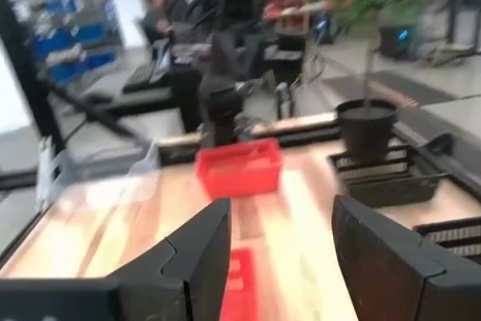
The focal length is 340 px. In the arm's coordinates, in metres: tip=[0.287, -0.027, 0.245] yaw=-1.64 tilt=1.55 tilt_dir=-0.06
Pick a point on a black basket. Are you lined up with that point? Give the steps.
Black basket: at (396, 181)
Spot straight below the gripper: below the image
Error right in the image ~ 0.185 m
Error up in the image ~ 0.352 m
Image right, in the arm's axes = (cos(yaw), sin(yaw)) = (cos(-1.64), sin(-1.64)) = (-0.069, -0.998)
Image up, in the arm's axes = (-sin(yaw), cos(yaw)) = (0.998, -0.069)
Move = error right * image right + error up * image up = 0.185 * (-0.069, -0.998) + 0.352 * (0.998, -0.069) = (0.339, -0.209) m
Target = tip + move = (0.287, -0.027) + (0.339, -0.209) = (0.626, -0.236) m
Length of the move = sqrt(0.339**2 + (-0.209)**2) = 0.398 m
Lined up (within 0.02 m)? 0.398 >= 0.02, so no
